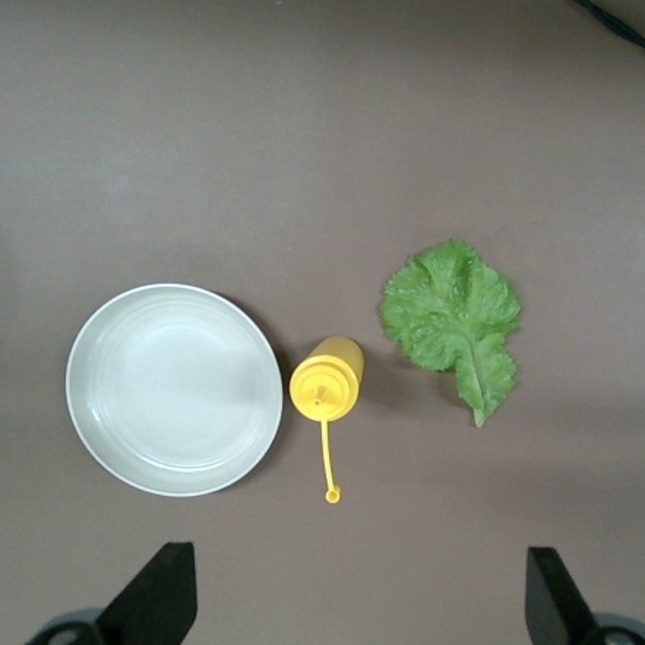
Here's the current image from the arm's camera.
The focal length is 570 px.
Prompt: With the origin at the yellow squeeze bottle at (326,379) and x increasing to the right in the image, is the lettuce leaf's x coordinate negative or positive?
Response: positive

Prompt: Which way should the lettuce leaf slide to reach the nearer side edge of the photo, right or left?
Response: right

